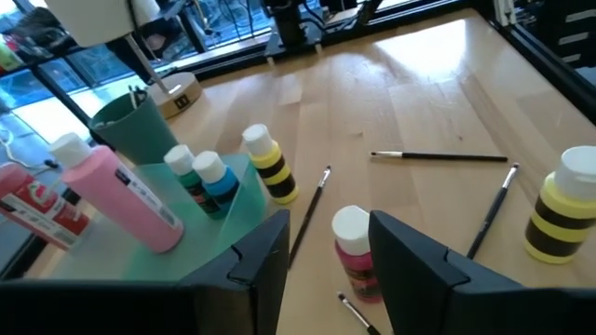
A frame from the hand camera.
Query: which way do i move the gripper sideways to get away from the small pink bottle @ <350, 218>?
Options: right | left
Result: left
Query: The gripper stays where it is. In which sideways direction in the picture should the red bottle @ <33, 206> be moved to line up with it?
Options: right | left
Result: right
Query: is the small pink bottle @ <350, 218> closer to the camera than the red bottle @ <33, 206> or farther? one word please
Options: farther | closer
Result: closer
